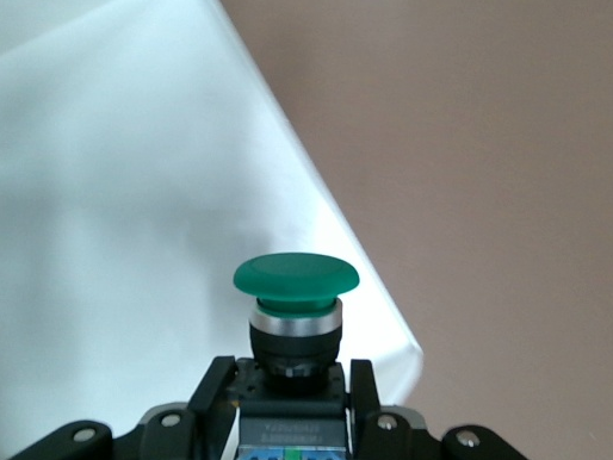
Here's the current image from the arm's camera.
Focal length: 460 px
I need to know: is the point at (527, 197) nearer the camera than the green button at (295, 279) is?
A) Yes
B) No
=> B) No
From the camera, how far is the point at (241, 103)?
A) 278mm
B) 460mm
=> A) 278mm
Going by depth from the camera, is the point at (218, 365) the nearer one relative to the point at (463, 61)?
A) No
B) Yes
=> B) Yes
In terms of distance from the camera, does the point at (85, 367) exceed the point at (477, 360)?
A) Yes
B) No
=> B) No
The point at (508, 182) is less than 180mm from camera, true?
A) No
B) Yes
=> A) No
how far away is the point at (508, 182) from the green button at (295, 279)
A) 266mm
B) 183mm
=> A) 266mm
What distance separates the point at (463, 61) from the point at (85, 367)?
A) 331mm
B) 726mm
=> A) 331mm
